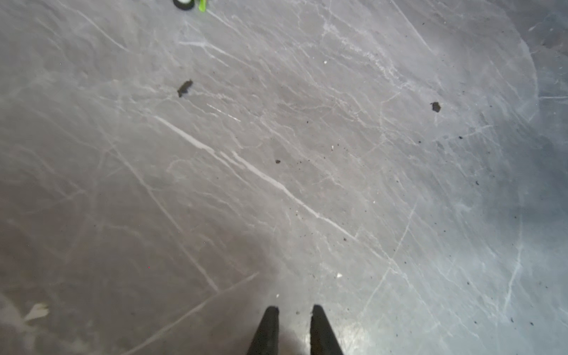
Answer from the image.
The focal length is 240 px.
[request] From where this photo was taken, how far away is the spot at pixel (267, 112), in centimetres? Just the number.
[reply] 13.8
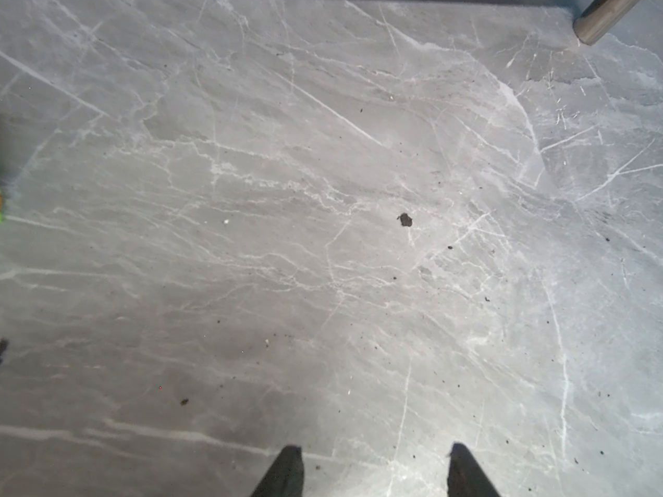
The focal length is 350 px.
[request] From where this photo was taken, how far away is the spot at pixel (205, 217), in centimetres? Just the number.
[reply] 16.1
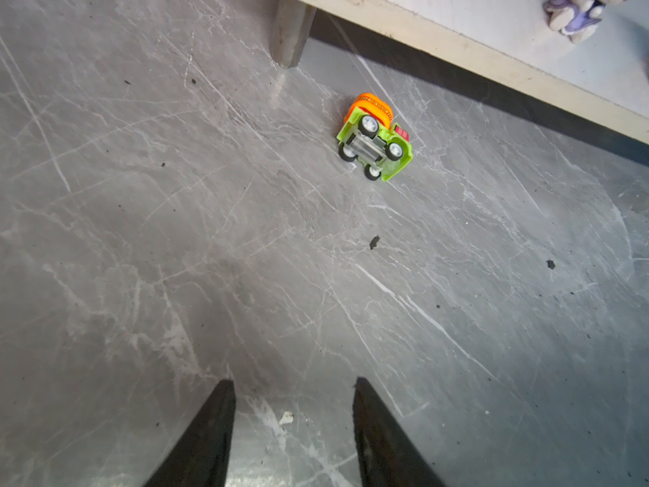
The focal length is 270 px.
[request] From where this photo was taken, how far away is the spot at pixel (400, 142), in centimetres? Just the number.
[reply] 18.1
